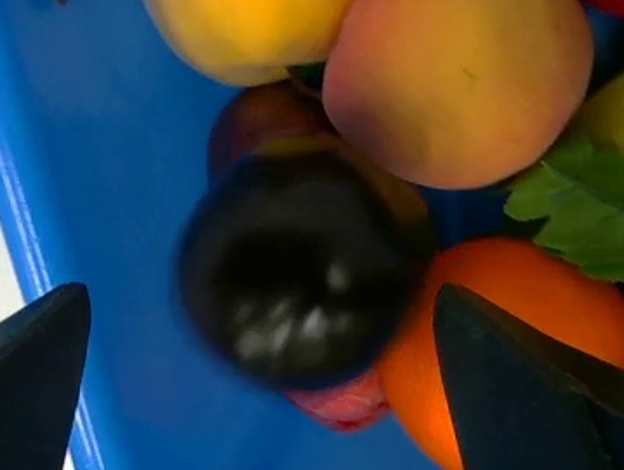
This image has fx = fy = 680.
Given 3 inches, is the surface at <280, 9> nearer the camera than that? (Y/N)

N

distance from the surface at <99, 101> to the surface at <37, 183>?

Somewhere around 1.4 inches.

Please determine how far apart the surface at <244, 14> and the surface at <539, 256> are.

approx 4.3 inches

How far is the surface at <42, 148> from where the picture was taken?

The depth is 6.8 inches.

What's the distance from my viewpoint to the surface at <539, 256>?

Roughly 8.0 inches.

Give me the range from the camera to the surface at <244, 14>.

Somewhere near 7.6 inches.

